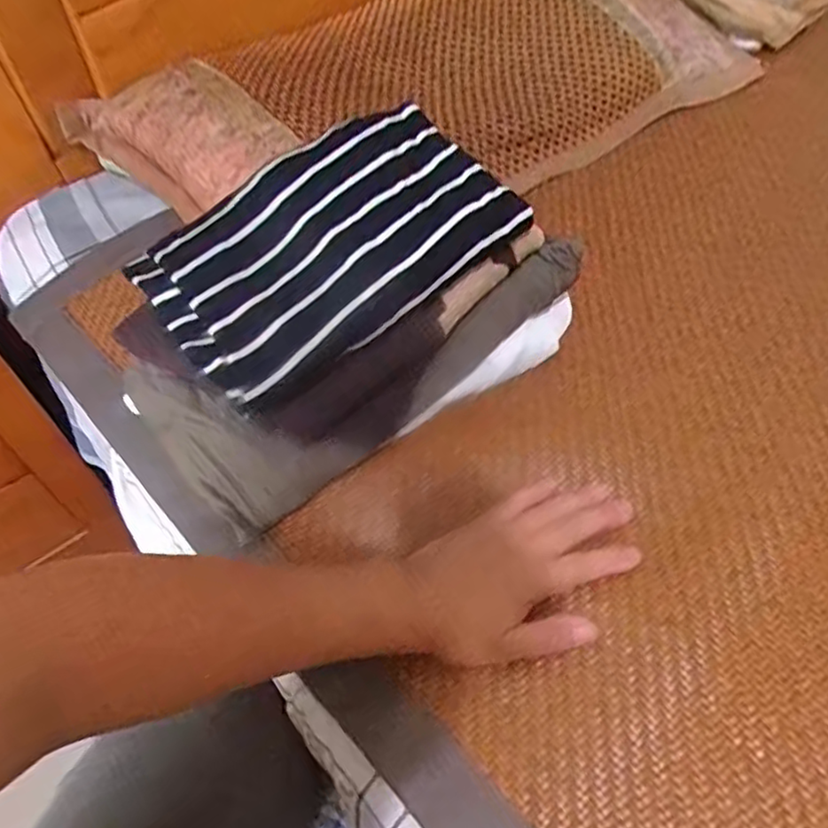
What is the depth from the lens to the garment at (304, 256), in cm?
45.2
